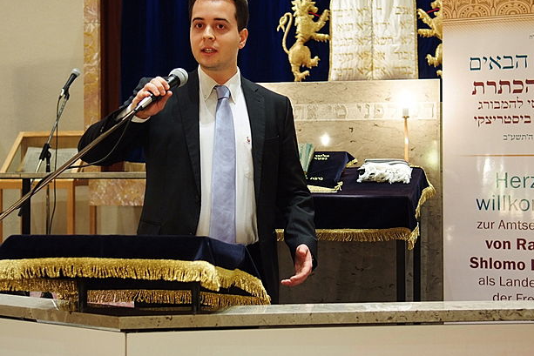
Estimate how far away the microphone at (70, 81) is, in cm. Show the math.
Edges: (77, 68), (62, 96)
True span across the line of sight ~ 18.5 cm
Span in pixels = sqrt((77 - 62)**2 + (96 - 68)**2) = 32 px
Focal length ~ 910 px
Depth = focal length * true span / span in pixels = 910 * 18.5 / 32 = 526.1 cm
